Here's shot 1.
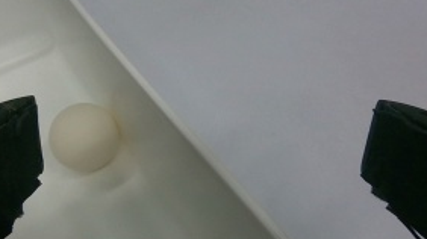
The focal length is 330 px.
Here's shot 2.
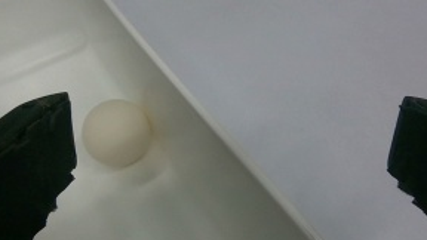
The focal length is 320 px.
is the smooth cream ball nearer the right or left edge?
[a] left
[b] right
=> a
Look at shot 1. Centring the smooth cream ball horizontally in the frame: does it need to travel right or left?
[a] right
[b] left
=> a
